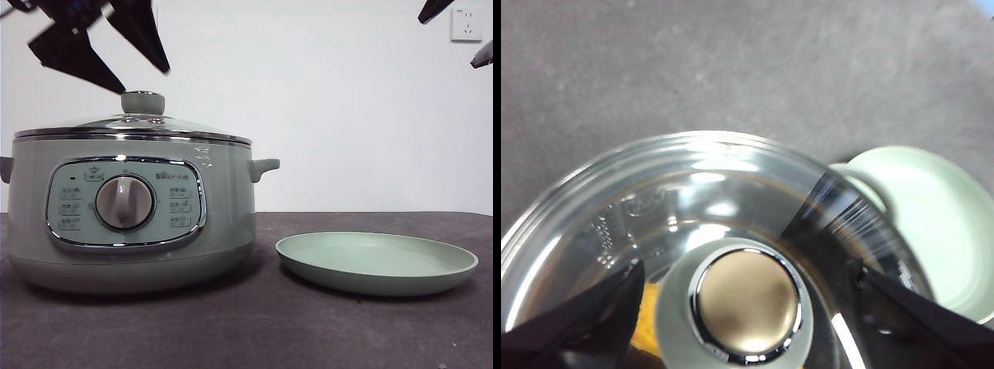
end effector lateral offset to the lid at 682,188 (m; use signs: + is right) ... -0.042
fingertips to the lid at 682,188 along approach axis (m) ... 0.117
